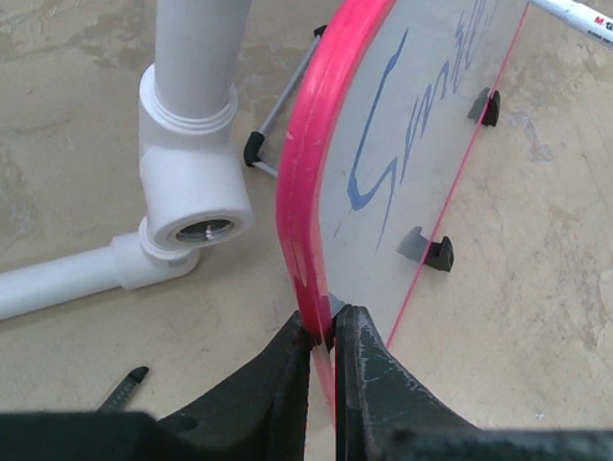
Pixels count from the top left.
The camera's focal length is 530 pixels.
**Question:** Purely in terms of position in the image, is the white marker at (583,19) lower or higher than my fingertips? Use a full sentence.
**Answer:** In the image, the white marker at (583,19) appears higher than the fingertips.

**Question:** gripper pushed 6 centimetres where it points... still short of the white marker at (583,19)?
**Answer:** yes

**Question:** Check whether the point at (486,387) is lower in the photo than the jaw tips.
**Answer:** Yes.

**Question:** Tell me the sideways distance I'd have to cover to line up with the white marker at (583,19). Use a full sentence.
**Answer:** The left-right offset of the white marker at (583,19) with respect to the end effector is 100 millimetres to the right.

